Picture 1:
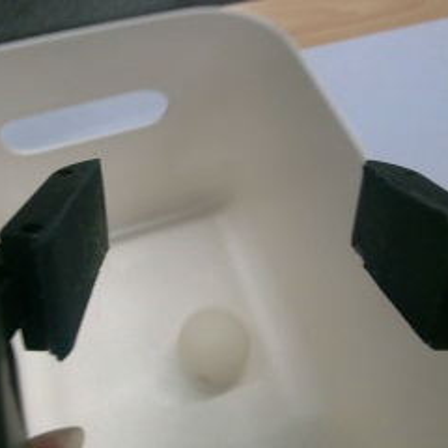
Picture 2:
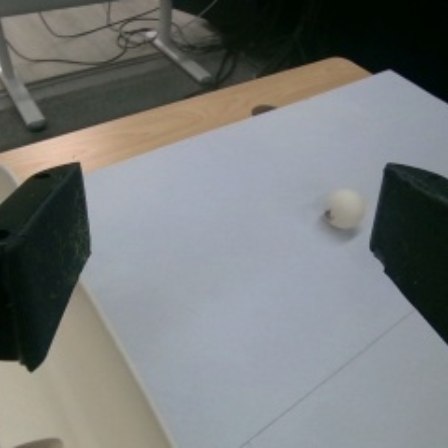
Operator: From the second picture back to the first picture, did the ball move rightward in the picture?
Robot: no
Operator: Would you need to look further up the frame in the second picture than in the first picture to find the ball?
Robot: yes
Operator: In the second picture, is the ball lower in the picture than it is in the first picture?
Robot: no
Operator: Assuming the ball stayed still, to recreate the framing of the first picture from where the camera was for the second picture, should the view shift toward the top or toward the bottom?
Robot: toward the top
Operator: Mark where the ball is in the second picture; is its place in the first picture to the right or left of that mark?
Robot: left
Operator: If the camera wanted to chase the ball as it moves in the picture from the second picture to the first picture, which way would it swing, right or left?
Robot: left
